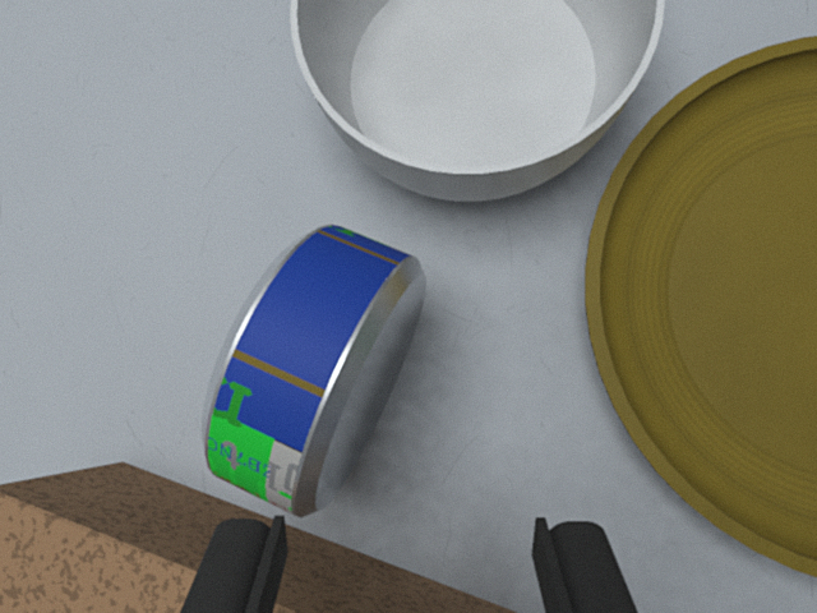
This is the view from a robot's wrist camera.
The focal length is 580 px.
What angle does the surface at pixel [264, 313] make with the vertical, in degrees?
78
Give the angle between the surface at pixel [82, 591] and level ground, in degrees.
0
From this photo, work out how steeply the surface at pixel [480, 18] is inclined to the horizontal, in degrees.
0
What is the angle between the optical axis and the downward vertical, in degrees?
10
